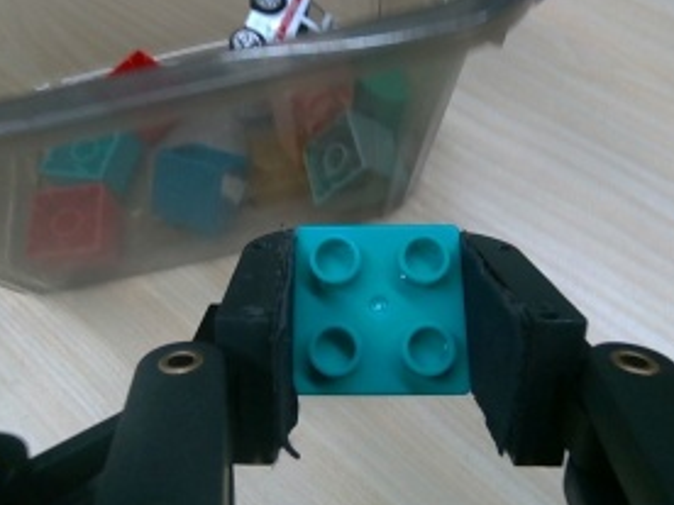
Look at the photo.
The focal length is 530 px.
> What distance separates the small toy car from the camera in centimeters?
23.9
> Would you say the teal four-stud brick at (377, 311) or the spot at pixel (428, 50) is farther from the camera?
spot at pixel (428, 50)
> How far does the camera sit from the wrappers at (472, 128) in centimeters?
not in the image
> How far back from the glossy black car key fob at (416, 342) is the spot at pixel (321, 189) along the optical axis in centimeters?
not in this picture
